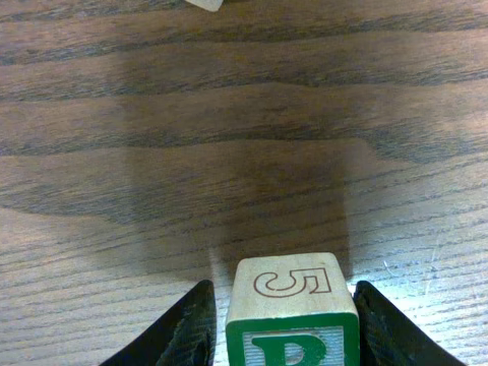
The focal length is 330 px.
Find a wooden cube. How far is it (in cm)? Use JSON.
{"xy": [293, 313], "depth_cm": 7.4}
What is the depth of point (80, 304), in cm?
10.4
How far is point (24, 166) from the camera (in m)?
0.093
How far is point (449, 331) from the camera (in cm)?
10.9
